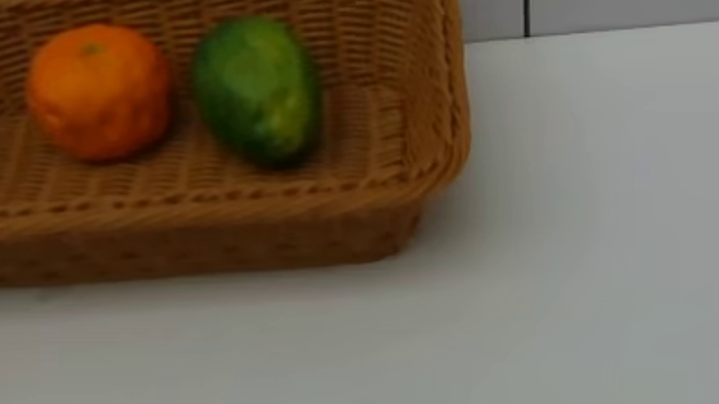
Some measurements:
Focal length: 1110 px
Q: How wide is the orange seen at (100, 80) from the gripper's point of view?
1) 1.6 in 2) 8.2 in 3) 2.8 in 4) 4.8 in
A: 3)
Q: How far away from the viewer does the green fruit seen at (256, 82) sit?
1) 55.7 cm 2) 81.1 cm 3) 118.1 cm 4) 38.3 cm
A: 1)
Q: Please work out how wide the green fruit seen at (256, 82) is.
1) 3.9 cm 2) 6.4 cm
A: 2)
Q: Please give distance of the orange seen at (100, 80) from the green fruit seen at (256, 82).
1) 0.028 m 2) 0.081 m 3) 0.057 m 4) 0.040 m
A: 2)
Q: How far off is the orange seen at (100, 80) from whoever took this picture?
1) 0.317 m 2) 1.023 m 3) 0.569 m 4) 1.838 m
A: 3)
